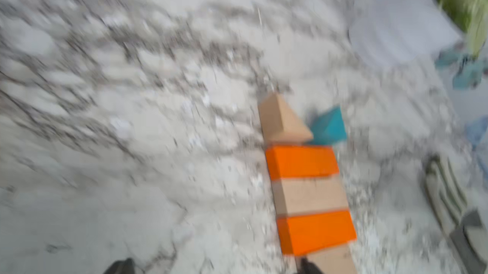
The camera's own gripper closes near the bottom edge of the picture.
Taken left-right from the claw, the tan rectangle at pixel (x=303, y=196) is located 8.5 centimetres right.
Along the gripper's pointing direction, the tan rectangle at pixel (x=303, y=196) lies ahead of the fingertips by 11.4 centimetres.
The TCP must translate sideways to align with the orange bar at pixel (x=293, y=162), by 7.9 centimetres right.
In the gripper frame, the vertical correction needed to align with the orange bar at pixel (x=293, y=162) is 4.7 centimetres down.
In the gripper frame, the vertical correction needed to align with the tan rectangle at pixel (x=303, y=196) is 6.8 centimetres down.
